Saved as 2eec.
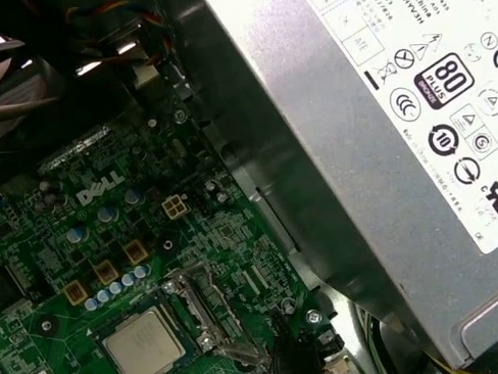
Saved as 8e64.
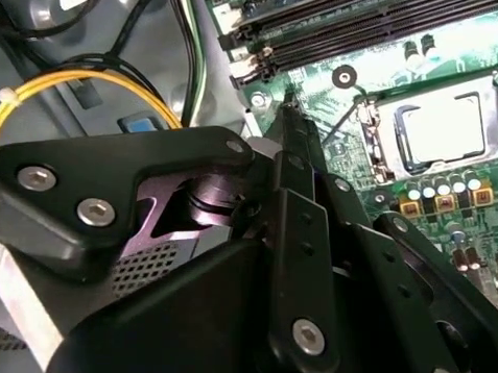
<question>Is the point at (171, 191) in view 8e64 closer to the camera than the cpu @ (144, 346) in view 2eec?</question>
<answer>Yes.</answer>
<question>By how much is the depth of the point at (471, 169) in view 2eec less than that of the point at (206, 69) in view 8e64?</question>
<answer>11.1 centimeters.</answer>
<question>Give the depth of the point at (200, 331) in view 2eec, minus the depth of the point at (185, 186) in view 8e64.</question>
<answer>9.7 centimeters.</answer>
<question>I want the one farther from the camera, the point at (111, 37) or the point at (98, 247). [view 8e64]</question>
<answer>The point at (111, 37).</answer>
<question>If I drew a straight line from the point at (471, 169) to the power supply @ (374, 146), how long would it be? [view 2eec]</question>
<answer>2.2 centimeters.</answer>
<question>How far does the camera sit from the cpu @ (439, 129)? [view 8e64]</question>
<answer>18.6 centimeters.</answer>
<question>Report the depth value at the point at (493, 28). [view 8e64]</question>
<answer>16.0 centimeters.</answer>
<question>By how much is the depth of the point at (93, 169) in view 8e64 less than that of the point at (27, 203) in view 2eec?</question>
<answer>13.3 centimeters.</answer>
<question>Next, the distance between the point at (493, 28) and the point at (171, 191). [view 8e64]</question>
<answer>14.7 centimeters.</answer>
